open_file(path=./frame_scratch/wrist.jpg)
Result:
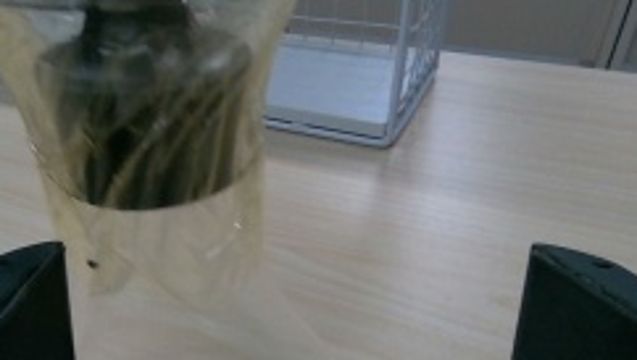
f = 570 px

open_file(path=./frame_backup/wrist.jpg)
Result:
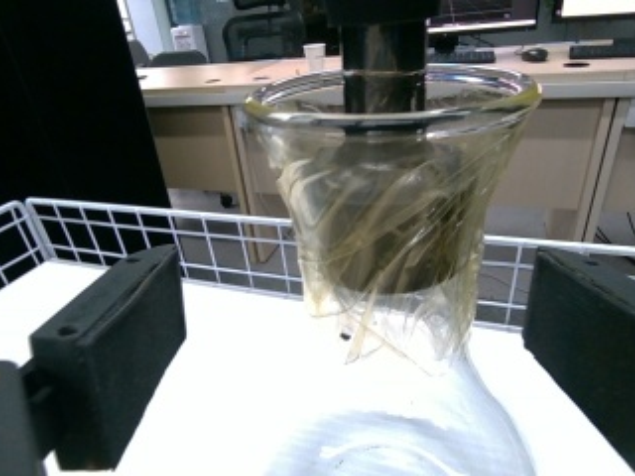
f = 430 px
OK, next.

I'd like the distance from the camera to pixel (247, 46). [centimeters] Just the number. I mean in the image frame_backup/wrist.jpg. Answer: 269.6
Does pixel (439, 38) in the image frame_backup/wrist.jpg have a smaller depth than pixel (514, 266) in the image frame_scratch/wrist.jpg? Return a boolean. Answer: false
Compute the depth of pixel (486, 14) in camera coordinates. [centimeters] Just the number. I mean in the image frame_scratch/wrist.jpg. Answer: 159.8
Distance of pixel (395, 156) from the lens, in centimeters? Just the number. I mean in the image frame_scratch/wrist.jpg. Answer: 35.3
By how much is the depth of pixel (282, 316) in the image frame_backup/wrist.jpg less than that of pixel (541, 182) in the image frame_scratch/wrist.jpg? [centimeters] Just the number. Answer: 8.6
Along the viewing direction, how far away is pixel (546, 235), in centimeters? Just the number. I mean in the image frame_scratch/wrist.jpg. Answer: 29.0
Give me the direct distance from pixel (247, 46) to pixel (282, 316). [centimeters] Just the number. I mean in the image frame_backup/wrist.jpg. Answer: 278.1
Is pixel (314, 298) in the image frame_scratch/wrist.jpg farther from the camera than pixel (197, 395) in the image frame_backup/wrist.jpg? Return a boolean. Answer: true
